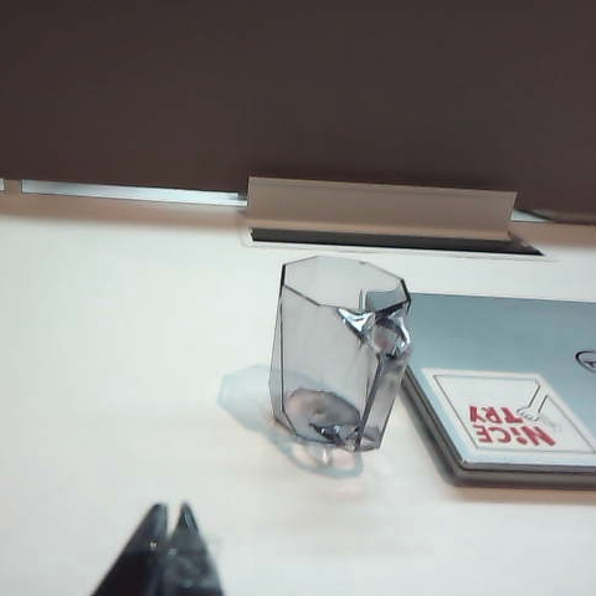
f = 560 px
**Question:** Is the gripper going to be short of the cup even after moving 42 centimeters in the direction it points?
**Answer:** no

**Question:** Would you say the laptop is left or right of the gripper?
**Answer:** right

**Question:** Would you need to slide right to line up with the cup?
**Answer:** yes

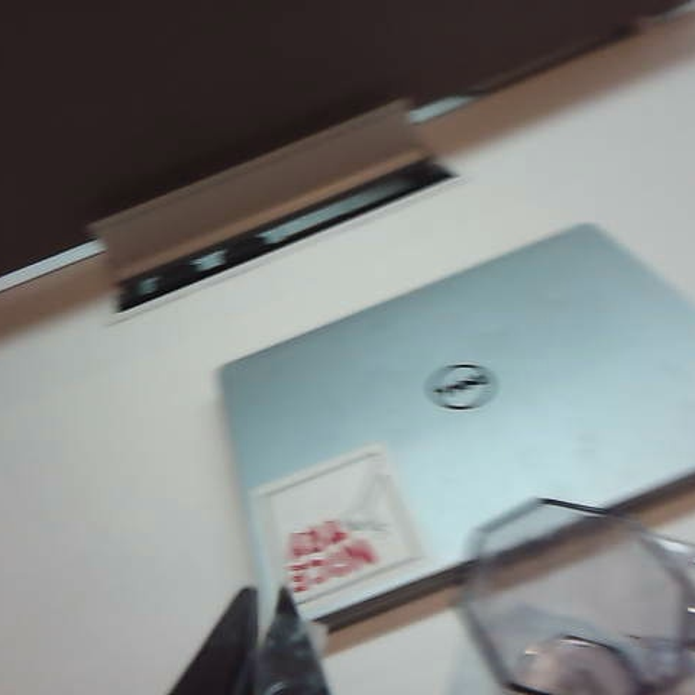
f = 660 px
**Question:** Is the gripper going to be short of the laptop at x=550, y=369 even after moving 20 centimeters in the direction it points?
**Answer:** yes

**Question:** Would you say the laptop is left or right of the gripper?
**Answer:** right

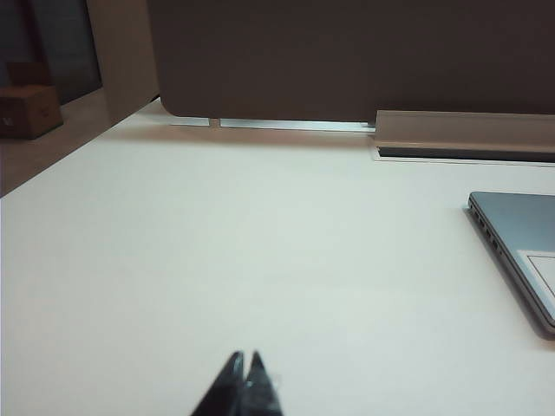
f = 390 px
**Question:** Is the gripper going to be short of the laptop even after moving 20 centimeters in the direction it points?
**Answer:** yes

**Question:** Would you say the laptop is left or right of the gripper?
**Answer:** right

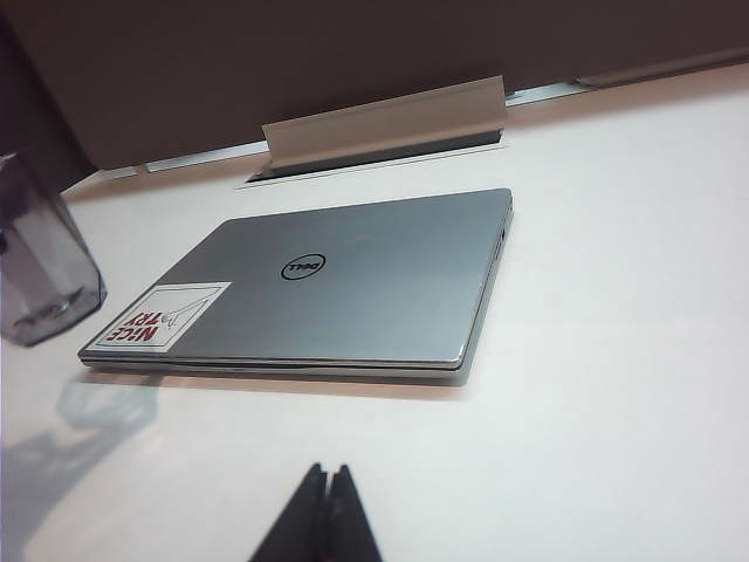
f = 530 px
**Question:** Is the gripper going to be short of the laptop even after moving 11 centimeters in the direction it points?
**Answer:** yes

